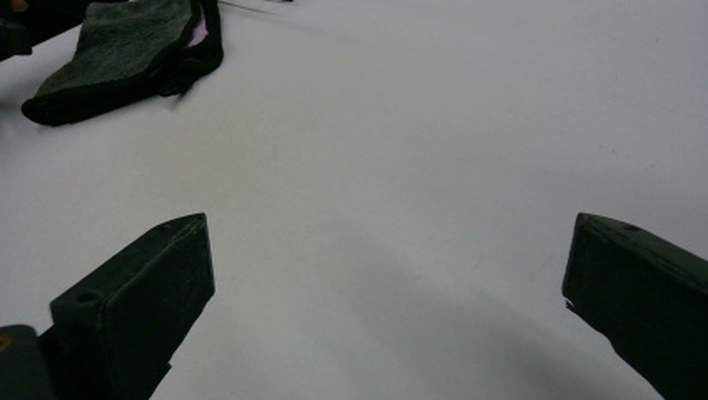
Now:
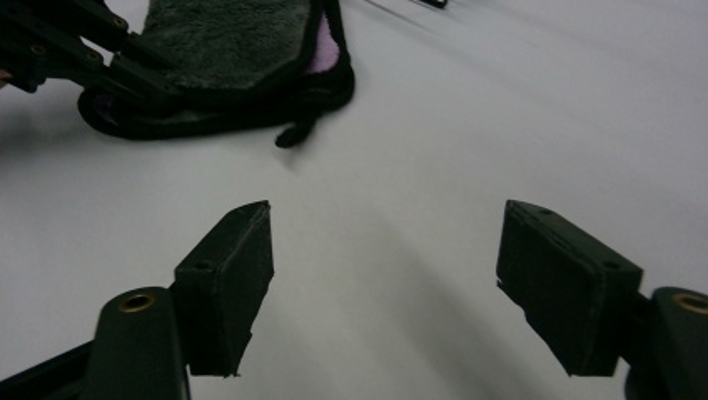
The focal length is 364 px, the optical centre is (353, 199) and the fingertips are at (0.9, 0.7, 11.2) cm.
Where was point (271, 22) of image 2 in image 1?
[164, 28]
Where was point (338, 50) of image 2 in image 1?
[207, 34]
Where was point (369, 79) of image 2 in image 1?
[236, 50]
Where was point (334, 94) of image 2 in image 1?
[205, 61]
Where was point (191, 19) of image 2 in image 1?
[109, 38]
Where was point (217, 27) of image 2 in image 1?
[127, 39]
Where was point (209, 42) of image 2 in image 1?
[121, 48]
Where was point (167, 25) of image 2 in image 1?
[93, 45]
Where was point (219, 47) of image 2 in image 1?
[127, 50]
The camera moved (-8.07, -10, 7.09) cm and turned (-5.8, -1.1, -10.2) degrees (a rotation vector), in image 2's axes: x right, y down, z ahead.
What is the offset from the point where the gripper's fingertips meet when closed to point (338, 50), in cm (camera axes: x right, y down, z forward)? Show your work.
In image 1: (207, 34)
Lens distortion: small
With the camera's turn undone = (207, 34) rotated by (5.8, 1.1, 10.2) degrees = (243, -36)
Parallax in x = 243 − 338 = -95 px
Pixels from centre = 243 − 353 = -110 px
Depth = (focal length × move right − pixels from centre × move ahead) / parallax = (364 × (-8.07) − (-110) × 7.09) / (-95) = (-2937.48 − (-779.9)) / (-95) = -2157.58 / (-95) = 22.7 cm
Right of the camera = (x − centre x) × depth / focal length = (338 − 353) × 22.7 / 364 = -0.9 cm
Down from the camera = (y − centre y) × depth / focal length = (50 − 199) × 22.7 / 364 = -9.3 cm
From the fingertips = (right, down, depth) − fingertips = (-0.9, -9.3, 22.7) − (0.9, 0.7, 11.2) = (-1.8, -10.0, 11.5) cm
Between the fingers? no
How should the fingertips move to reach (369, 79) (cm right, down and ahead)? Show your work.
In image 1: (236, 50)
Lens distortion: small
With the camera's turn undone = (236, 50) rotated by (5.8, 1.1, 10.2) degrees = (271, -13)
Parallax in x = 271 − 369 = -98 px
Pixels from centre = 271 − 353 = -82 px
Depth = (focal length × move right − pixels from centre × move ahead) / parallax = (364 × (-8.07) − (-82) × 7.09) / (-98) = (-2937.48 − (-581.38)) / (-98) = -2356.1 / (-98) = 24.0 cm
Right of the camera = (x − centre x) × depth / focal length = (369 − 353) × 24.0 / 364 = 1.1 cm
Down from the camera = (y − centre y) × depth / focal length = (79 − 199) × 24.0 / 364 = -7.9 cm
From the fingertips = (right, down, depth) − fingertips = (1.1, -7.9, 24.0) − (0.9, 0.7, 11.2) = (0.2, -8.6, 12.8) cm
Between the fingers? no
